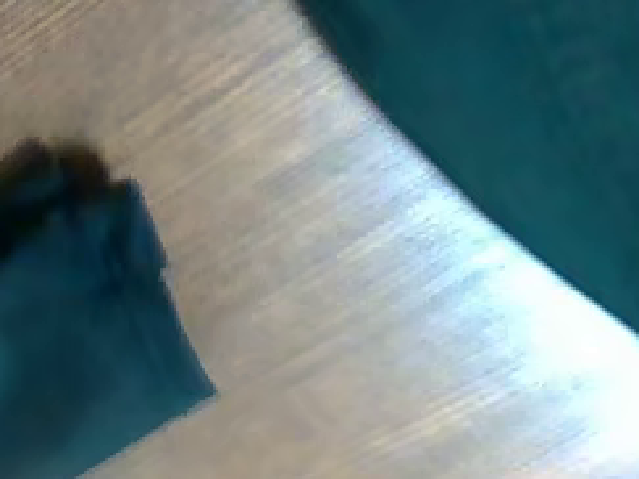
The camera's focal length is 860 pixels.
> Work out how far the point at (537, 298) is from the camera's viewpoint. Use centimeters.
That's 22.5 cm.
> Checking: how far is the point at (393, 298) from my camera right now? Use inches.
Looks like 8.5 in.
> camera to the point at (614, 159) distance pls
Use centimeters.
It's 20.0 cm away.
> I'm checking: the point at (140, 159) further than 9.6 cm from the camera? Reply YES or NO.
YES
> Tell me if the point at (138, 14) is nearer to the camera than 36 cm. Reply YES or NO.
YES
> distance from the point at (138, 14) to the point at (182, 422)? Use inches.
Roughly 4.1 in in a straight line.
